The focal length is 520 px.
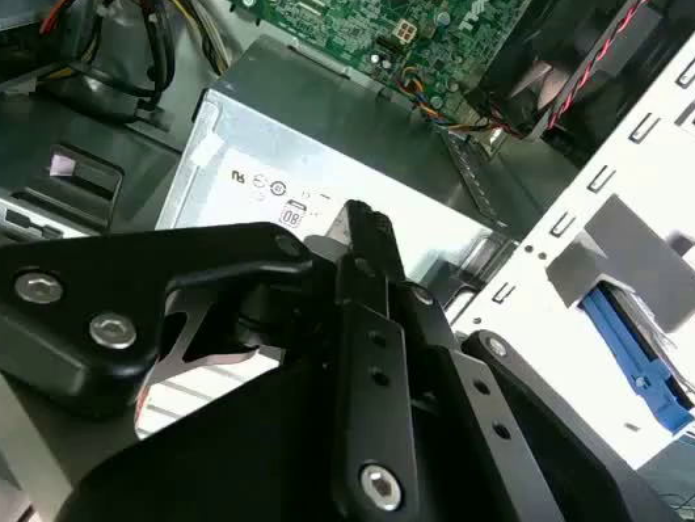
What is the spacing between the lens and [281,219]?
224 millimetres

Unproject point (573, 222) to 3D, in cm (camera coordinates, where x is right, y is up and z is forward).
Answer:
(8.9, 1.5, 20.8)

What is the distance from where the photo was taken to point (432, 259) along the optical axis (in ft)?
0.768

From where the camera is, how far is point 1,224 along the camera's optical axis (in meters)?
0.213

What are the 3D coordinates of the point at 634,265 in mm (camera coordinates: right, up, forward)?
(176, -3, 326)

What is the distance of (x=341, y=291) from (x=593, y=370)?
44.9 cm

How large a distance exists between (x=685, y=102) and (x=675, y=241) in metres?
0.258

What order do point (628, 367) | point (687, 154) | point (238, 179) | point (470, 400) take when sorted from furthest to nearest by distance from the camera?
1. point (687, 154)
2. point (628, 367)
3. point (238, 179)
4. point (470, 400)

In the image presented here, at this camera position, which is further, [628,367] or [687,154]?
[687,154]

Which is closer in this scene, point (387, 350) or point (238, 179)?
point (387, 350)

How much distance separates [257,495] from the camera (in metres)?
0.064

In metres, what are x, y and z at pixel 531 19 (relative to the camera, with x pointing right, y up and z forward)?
(0.089, 0.117, 0.255)

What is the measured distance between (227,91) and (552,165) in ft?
0.472

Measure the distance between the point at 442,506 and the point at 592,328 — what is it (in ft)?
1.416

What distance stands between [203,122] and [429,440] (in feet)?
0.520

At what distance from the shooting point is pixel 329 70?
0.331 metres

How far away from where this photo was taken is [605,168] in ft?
0.645

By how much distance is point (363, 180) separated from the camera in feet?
0.704

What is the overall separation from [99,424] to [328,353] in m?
0.039

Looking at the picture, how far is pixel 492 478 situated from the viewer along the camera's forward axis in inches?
2.85

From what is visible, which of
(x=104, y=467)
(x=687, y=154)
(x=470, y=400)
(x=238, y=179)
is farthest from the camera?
(x=687, y=154)

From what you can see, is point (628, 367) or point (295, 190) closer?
point (295, 190)

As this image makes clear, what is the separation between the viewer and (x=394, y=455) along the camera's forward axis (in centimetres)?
6.8
